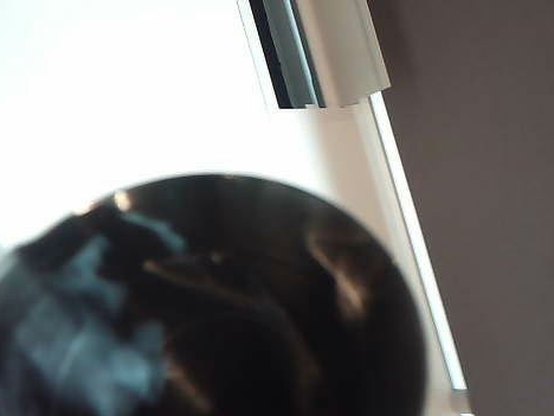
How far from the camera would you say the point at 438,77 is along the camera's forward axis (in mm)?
498

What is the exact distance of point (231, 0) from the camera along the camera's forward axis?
465 mm

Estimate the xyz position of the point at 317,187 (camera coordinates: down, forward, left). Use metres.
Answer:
(-0.018, 0.486, -0.037)

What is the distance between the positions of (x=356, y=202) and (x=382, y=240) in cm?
4.9

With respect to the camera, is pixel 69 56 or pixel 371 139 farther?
pixel 371 139

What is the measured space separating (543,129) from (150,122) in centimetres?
31.3

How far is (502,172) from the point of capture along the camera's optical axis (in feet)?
1.543

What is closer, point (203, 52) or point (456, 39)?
point (203, 52)

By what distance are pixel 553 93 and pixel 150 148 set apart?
1.042 ft

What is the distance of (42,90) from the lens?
1.093 ft

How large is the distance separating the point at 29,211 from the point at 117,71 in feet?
0.383

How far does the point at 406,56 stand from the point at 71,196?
342 mm

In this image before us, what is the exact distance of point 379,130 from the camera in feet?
1.863

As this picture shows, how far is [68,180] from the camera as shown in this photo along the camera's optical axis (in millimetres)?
331

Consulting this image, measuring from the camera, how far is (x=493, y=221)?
1.592 ft

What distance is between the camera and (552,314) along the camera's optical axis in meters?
0.460

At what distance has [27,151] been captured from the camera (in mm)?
319

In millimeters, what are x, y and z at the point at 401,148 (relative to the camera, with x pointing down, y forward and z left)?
(-60, 543, -127)

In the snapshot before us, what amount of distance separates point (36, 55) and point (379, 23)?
32.9 cm

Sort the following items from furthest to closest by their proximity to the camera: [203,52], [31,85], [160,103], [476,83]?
[476,83], [203,52], [160,103], [31,85]

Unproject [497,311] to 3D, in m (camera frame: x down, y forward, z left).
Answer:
(0.096, 0.497, -0.206)

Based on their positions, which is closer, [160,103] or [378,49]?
[160,103]

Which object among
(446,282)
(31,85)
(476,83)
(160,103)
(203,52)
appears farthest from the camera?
(446,282)
